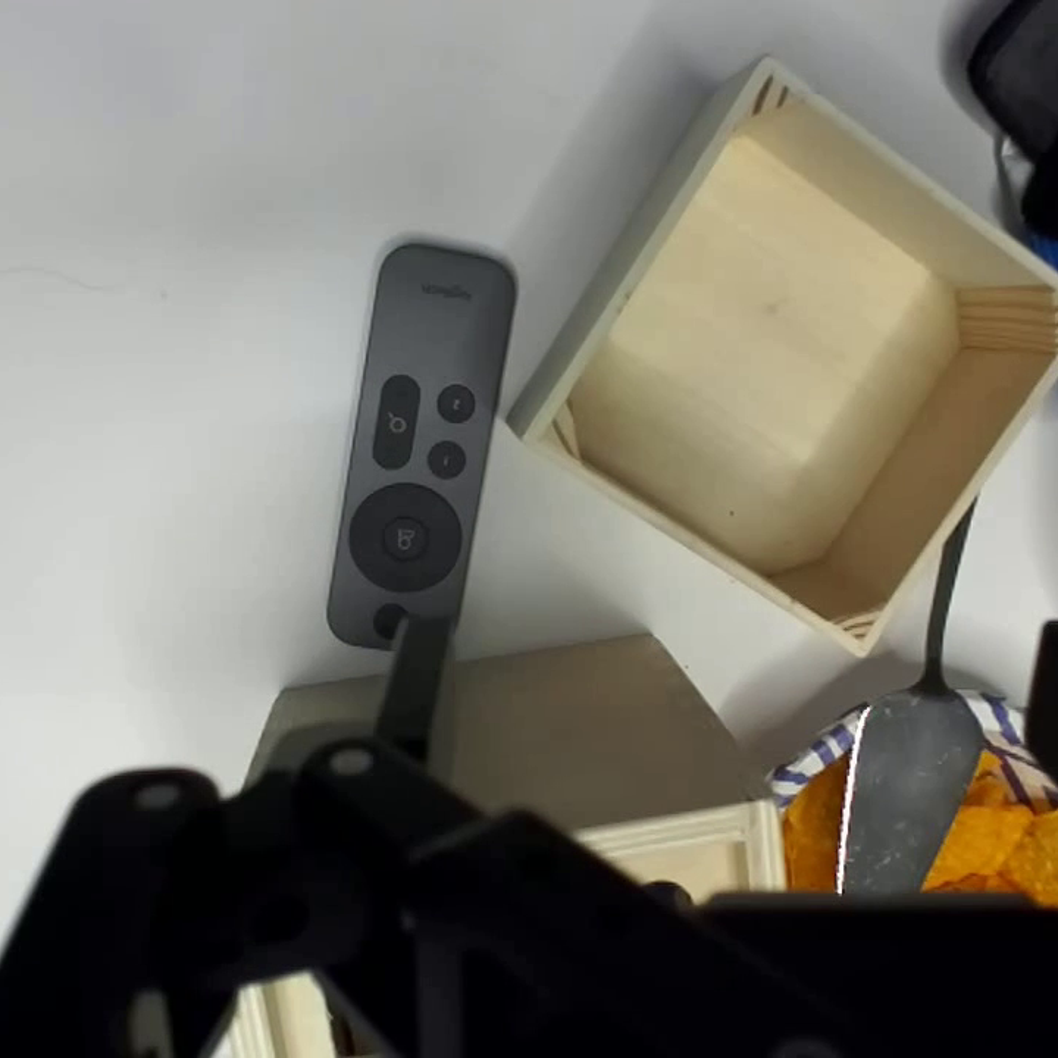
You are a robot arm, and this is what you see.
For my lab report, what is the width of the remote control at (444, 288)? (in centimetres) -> 4.6
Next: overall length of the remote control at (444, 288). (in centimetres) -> 13.9
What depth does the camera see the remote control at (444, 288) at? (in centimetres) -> 36.1
